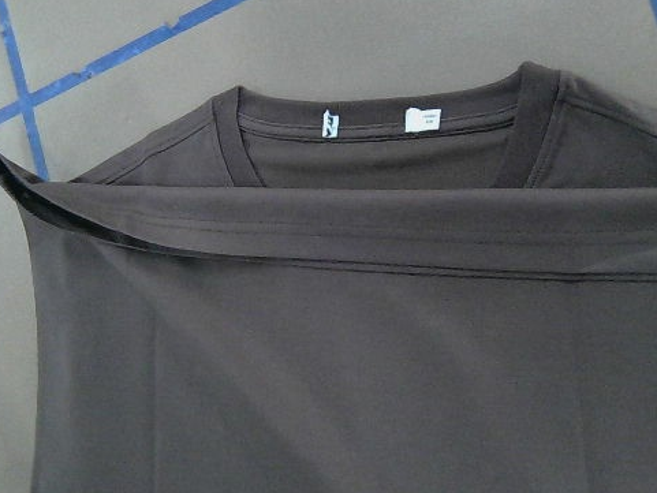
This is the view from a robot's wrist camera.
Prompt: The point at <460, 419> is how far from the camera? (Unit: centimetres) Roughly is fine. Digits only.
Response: 34

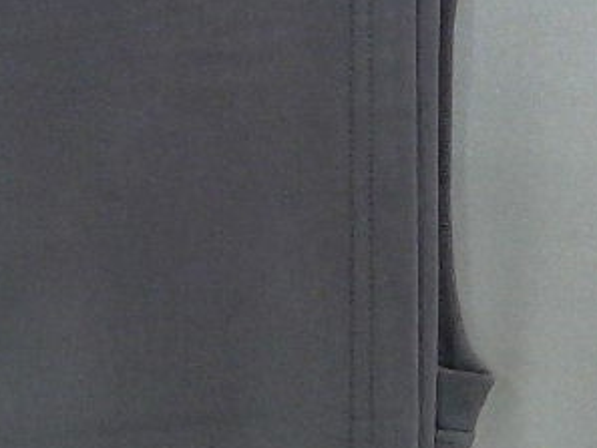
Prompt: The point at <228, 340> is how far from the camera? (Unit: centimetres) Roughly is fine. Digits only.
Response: 29

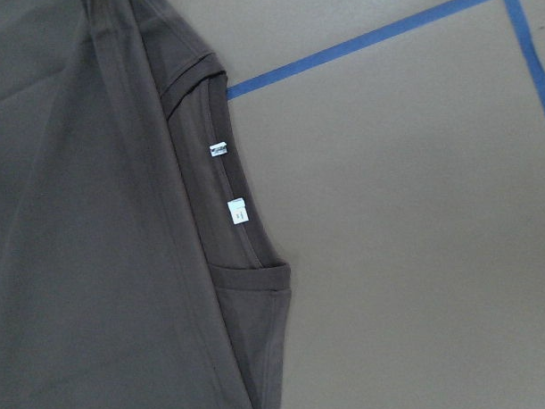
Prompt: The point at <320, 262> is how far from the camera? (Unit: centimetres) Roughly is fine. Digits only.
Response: 32

